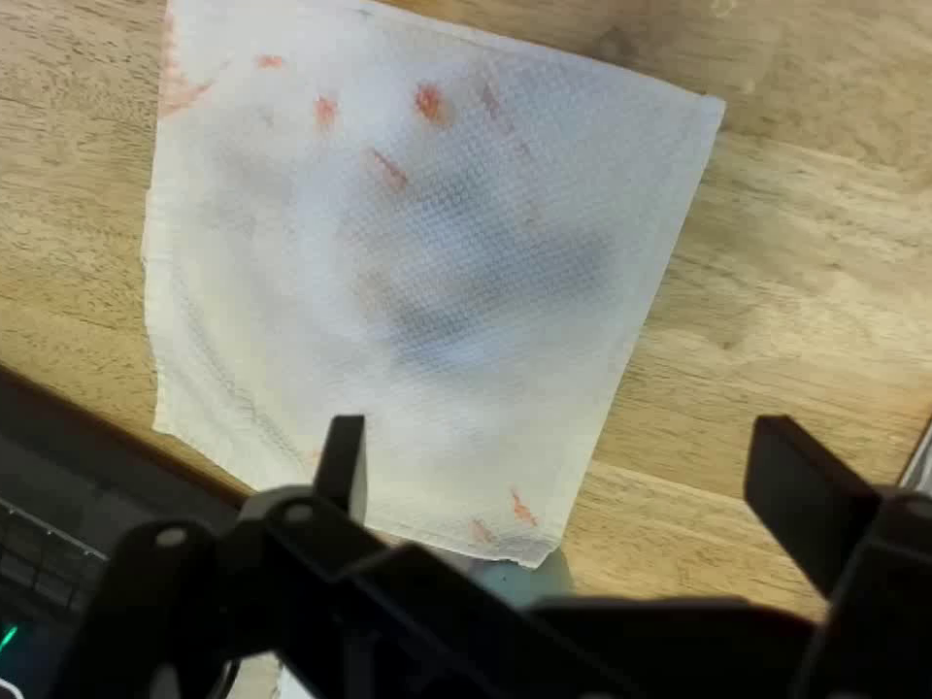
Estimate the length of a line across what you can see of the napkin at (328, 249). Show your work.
True size ≈ 27.9 cm
Opposite edges: (148, 197), (635, 338)
Apparent size = √((635 − 148)² + (338 − 197)²) = 507 px
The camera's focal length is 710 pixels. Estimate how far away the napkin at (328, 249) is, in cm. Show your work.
Distance = focal length × true size ÷ apparent size = 710 × 27.9 ÷ 507 = 39.1 cm
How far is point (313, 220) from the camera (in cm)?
38.4
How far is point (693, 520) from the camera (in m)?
0.423
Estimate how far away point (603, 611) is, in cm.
9.5
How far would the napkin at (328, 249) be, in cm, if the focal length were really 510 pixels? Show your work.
Distance = focal length × true size ÷ apparent size = 510 × 27.9 ÷ 507 = 28.1 cm
